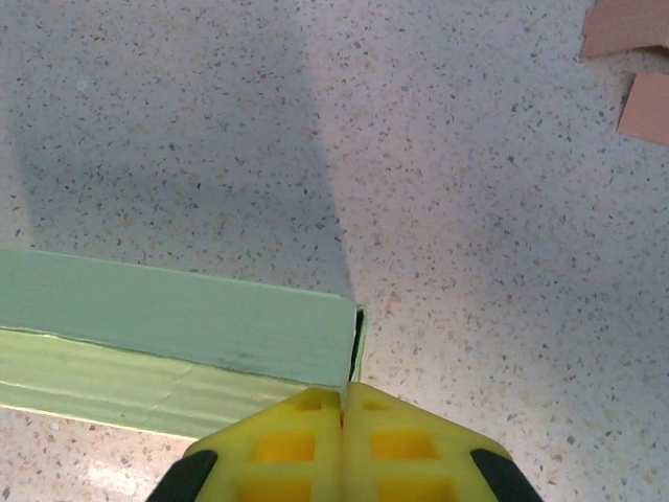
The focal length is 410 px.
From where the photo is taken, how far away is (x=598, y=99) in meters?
0.228

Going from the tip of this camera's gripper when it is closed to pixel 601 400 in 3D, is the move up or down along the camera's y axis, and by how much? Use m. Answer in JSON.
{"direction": "down", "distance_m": 0.035}

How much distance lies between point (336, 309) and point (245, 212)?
0.149 meters

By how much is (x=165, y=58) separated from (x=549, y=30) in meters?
0.229

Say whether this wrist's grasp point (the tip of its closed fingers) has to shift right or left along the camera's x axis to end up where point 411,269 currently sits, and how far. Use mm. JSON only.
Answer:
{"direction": "right", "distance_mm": 38}

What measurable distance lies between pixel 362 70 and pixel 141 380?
0.205m

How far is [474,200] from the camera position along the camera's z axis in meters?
0.219

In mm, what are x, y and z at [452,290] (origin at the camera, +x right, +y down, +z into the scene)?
(59, 18, 209)

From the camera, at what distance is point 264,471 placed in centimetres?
5.9

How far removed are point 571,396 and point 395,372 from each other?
8.5 cm

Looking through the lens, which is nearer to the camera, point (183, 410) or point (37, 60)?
point (183, 410)

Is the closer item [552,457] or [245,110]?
[552,457]

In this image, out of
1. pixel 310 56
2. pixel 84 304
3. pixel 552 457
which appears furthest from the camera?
pixel 310 56

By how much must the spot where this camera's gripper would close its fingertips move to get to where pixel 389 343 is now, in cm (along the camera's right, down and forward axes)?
(2.5, 1.0, 11.2)

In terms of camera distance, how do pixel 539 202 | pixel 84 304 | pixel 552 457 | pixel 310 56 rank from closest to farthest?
pixel 84 304, pixel 552 457, pixel 539 202, pixel 310 56

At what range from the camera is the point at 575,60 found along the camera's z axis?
9.22 inches

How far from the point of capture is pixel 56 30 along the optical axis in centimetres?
25.3

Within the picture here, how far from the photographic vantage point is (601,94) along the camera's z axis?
22.9 cm

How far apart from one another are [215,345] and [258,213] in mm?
148

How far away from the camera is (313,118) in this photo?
233 millimetres

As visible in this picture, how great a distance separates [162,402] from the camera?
0.341 feet

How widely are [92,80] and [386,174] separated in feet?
0.610

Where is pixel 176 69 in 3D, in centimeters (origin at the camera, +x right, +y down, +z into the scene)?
(-9.6, -11.1, 24.3)

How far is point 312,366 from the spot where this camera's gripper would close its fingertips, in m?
0.020

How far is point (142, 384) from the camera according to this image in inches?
4.02

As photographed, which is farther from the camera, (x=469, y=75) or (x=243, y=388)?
(x=469, y=75)

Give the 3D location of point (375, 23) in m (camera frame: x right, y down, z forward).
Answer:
(0.024, -0.139, 0.244)
